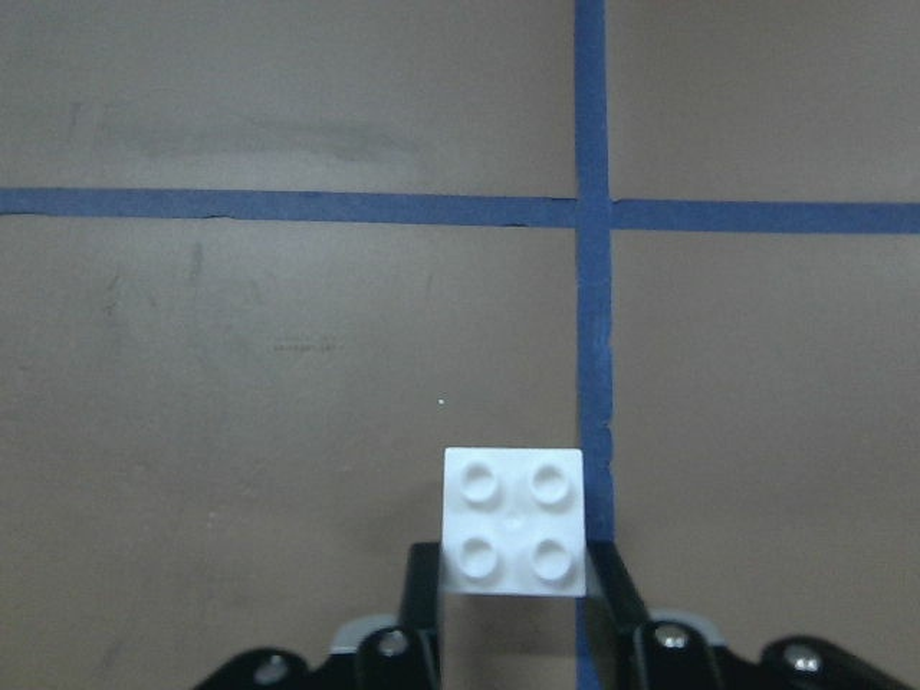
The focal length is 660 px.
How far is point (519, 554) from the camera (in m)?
0.15
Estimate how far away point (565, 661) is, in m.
0.17
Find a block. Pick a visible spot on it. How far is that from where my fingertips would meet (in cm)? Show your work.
Where the fingertips would meet: pixel (513, 590), depth: about 16.0 cm
Block: pixel (512, 528), depth: about 15.1 cm
Forward = object depth - fingertip depth = 15.1 - 16.0 = -0.9 cm
Right of the fingertips: about -0.1 cm
Down from the fingertips: about -1.7 cm
Distance = sqrt(forward^2 + right^2 + down^2) = sqrt((-0.9)^2 + (-0.1)^2 + (-1.7)^2) = 1.9 cm
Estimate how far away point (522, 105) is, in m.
0.21
